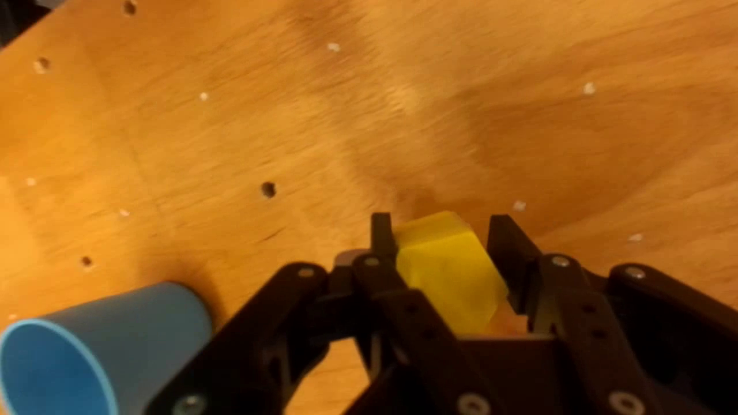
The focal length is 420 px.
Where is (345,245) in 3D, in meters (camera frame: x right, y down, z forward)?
(-0.014, 0.020, 0.235)

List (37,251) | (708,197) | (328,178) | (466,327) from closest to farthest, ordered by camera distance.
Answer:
(466,327)
(708,197)
(328,178)
(37,251)

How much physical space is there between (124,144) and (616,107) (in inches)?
10.84

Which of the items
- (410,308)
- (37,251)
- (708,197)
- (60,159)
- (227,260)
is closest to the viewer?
(410,308)

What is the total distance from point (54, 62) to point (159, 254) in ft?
0.459

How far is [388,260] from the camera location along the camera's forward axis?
129mm

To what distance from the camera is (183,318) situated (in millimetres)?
250

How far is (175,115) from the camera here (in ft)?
0.825

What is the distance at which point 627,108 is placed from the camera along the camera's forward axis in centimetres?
18.1

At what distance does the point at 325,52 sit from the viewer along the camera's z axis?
0.708ft

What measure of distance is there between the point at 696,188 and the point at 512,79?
0.296 feet

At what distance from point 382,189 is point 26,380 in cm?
21.4

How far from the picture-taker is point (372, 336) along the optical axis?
0.354 feet

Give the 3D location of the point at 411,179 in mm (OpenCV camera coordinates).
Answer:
(21, -15, 216)

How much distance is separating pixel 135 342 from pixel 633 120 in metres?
0.256

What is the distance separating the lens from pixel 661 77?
175mm

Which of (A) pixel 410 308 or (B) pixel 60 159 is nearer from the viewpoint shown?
(A) pixel 410 308

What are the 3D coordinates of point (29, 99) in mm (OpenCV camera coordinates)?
(-229, -74, 285)

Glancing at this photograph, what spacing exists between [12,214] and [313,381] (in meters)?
0.256

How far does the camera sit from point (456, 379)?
73mm

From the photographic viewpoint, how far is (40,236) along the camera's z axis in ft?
1.011

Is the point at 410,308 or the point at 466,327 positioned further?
the point at 466,327

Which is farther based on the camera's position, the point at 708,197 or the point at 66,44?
the point at 66,44
